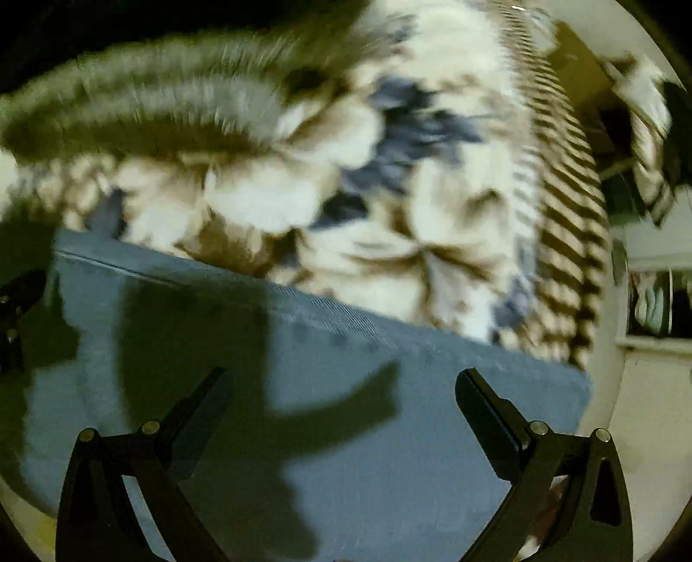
> Which is closer to where the photo was taken from, the surface at x=232, y=509 or the surface at x=489, y=111?
The surface at x=232, y=509.
> Which is closer to where the photo was taken from, the surface at x=419, y=75 or the surface at x=556, y=167?
The surface at x=419, y=75.
> In this picture, how far from the camera is the surface at x=451, y=109?
4.7 inches.
> If I'm looking through this camera, how far away is the surface at x=340, y=515?
4.1 inches.
> Give me the direct distance from the surface at x=489, y=111 to the surface at x=448, y=490.
9.5 inches.
